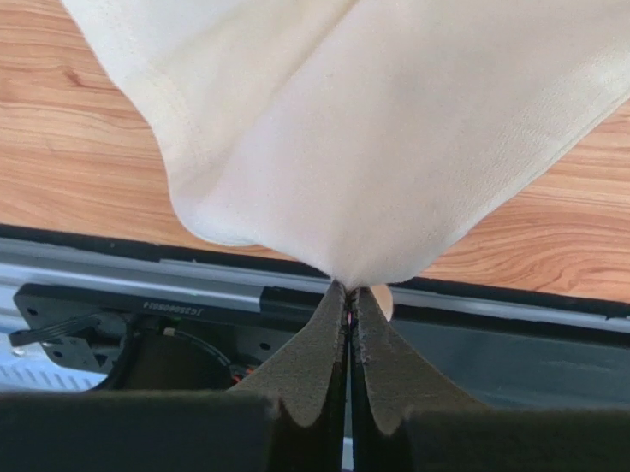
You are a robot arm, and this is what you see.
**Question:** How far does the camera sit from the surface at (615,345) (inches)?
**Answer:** 9.9 in

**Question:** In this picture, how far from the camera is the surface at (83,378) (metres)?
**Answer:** 0.382 m

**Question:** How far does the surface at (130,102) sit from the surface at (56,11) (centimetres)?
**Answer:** 4.1 cm

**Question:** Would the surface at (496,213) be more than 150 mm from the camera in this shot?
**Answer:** yes

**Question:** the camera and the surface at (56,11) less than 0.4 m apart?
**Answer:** yes

